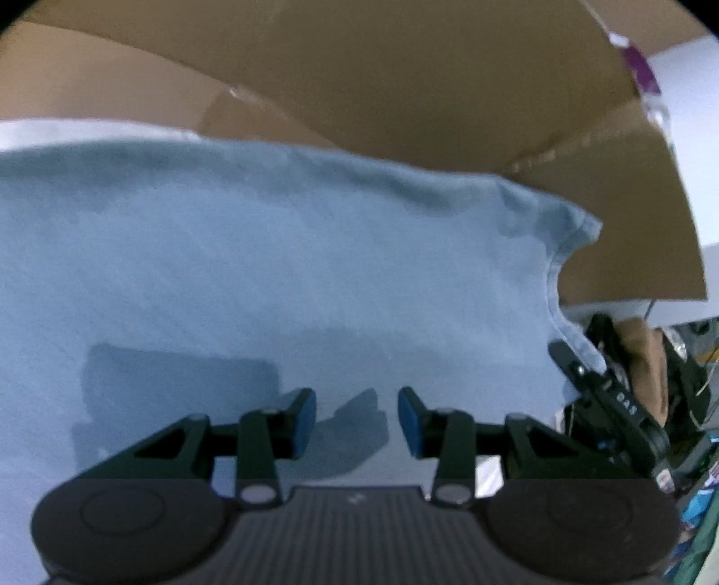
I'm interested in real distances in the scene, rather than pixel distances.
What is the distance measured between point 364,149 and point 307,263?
0.14m

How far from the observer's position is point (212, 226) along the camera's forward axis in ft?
0.54

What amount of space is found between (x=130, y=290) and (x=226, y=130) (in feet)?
0.39

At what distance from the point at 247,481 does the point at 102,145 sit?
0.610ft

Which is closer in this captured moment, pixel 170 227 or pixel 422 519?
pixel 422 519

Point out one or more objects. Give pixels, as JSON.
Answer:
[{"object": "light blue garment", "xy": [270, 270]}]

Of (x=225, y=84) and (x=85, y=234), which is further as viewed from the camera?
(x=225, y=84)

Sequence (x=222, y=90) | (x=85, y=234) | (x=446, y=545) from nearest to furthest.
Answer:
(x=446, y=545)
(x=85, y=234)
(x=222, y=90)

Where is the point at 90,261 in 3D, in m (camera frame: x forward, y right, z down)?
(0.130, -0.139, -0.025)

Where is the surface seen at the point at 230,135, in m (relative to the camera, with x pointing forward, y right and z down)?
(0.181, -0.081, -0.112)

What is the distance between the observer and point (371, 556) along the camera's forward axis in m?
0.04

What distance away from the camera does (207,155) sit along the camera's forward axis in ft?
0.52

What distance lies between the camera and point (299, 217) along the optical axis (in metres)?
0.19

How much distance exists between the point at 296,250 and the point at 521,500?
0.542 ft

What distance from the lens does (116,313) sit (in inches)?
5.37

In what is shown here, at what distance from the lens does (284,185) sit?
0.597 ft

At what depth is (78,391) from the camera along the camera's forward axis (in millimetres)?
117

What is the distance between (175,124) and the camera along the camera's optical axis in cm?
16.1
